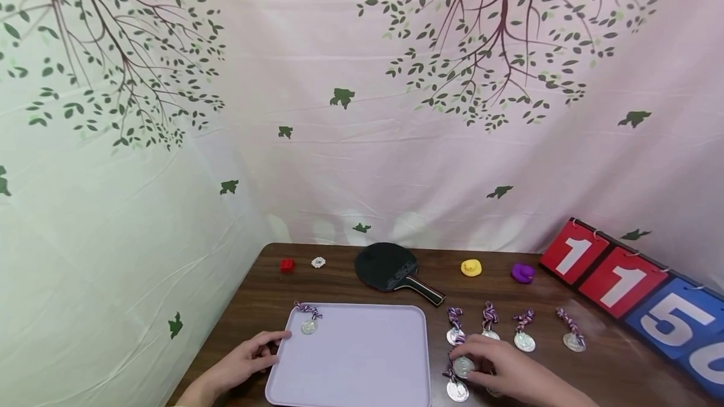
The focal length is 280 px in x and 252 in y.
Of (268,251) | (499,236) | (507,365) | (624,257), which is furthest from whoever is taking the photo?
(268,251)

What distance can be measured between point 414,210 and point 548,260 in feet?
1.104

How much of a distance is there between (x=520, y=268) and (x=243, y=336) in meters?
0.648

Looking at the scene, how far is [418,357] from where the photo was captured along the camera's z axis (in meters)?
0.528

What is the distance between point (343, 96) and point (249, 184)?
0.359m

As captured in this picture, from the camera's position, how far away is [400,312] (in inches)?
23.93

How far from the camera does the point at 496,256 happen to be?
736 mm

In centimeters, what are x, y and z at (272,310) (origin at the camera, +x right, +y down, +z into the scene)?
(-20.8, 27.7, 64.7)

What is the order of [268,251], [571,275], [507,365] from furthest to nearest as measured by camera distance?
[268,251]
[571,275]
[507,365]

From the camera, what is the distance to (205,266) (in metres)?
0.632

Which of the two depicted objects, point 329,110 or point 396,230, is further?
point 396,230

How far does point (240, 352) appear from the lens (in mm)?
515

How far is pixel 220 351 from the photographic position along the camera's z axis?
0.586 metres

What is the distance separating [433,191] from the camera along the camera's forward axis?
62.9cm

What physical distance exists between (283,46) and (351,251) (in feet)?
1.824

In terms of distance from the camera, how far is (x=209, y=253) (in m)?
0.641

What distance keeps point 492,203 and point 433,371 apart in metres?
0.393

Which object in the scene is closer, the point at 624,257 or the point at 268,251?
the point at 624,257

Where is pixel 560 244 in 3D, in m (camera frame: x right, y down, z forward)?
(0.442, 0.102, 0.619)

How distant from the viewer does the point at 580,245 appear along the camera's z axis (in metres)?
0.583

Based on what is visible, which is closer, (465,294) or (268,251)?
(465,294)

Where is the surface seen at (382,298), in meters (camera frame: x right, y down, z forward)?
(0.048, 0.246, 0.645)

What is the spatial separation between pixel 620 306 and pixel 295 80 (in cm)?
77.3
